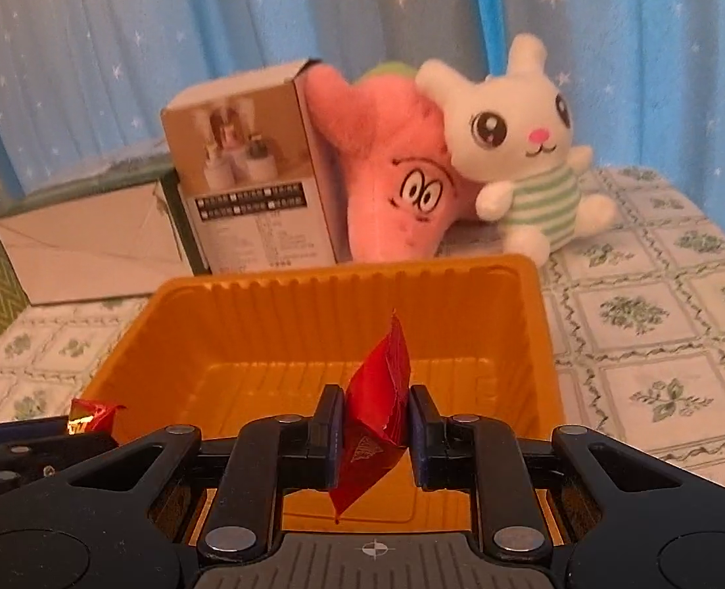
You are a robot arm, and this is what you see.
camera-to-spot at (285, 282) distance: 13.0 in.
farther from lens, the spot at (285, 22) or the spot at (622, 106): The spot at (285, 22).
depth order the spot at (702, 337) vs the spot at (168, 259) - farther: The spot at (168, 259).
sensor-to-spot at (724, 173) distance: 21.1 in.
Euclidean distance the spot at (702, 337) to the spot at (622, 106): 13.6 in.
